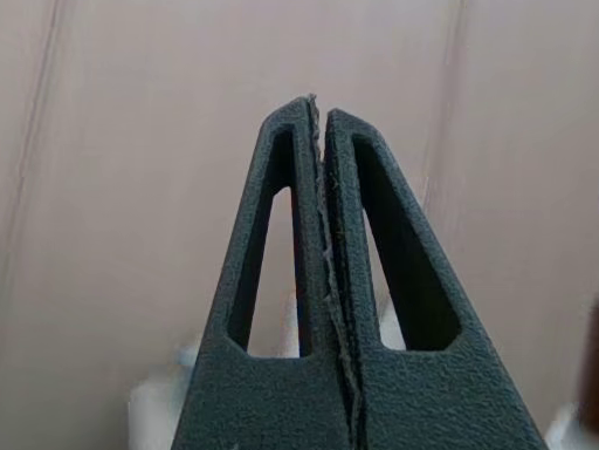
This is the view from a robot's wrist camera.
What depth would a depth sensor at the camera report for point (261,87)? approximately 1.88 meters
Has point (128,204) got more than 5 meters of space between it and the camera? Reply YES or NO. NO
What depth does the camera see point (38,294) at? approximately 1.81 meters
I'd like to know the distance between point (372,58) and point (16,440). approximately 1.28 meters
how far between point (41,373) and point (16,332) approximately 0.12 meters
